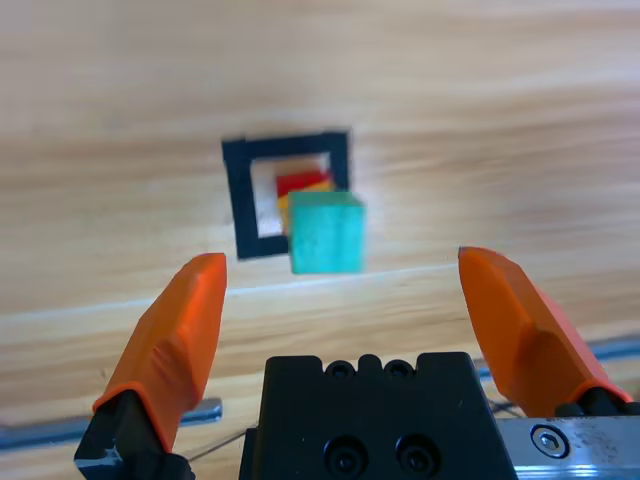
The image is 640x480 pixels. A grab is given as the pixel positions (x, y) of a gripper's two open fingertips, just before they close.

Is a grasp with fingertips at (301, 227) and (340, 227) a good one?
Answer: No

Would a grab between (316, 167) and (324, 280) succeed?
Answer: Yes

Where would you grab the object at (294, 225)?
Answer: [[270, 230], [370, 224]]

